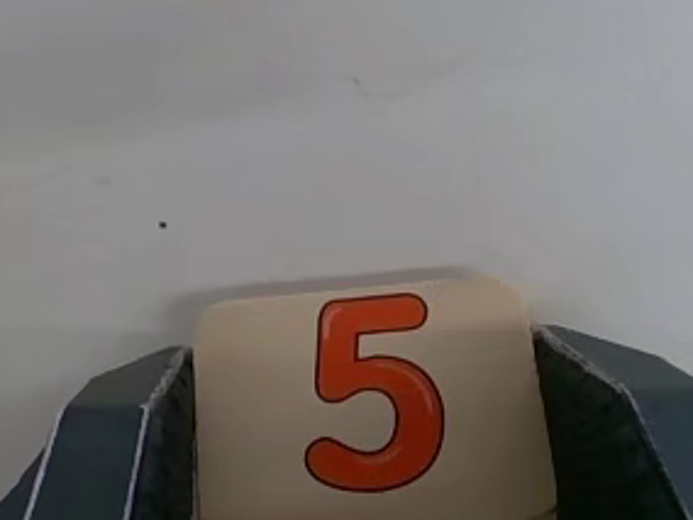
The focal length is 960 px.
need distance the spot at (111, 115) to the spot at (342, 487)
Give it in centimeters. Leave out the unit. 6
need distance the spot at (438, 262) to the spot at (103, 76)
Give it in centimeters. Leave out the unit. 5
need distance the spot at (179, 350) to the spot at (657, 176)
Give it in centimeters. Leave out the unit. 6
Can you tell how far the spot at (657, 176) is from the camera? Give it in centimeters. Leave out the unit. 11
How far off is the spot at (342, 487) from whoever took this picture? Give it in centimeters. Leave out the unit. 9
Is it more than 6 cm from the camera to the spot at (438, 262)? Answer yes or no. yes
